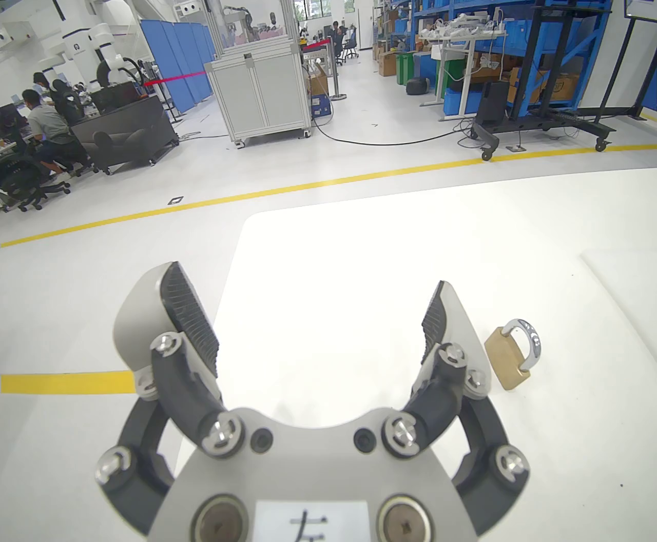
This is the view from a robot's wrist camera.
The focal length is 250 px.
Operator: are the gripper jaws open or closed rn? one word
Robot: open
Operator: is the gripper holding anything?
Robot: no, it's empty
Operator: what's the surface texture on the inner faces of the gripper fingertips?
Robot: black and ridged
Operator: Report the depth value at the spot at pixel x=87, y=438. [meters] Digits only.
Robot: 0.9
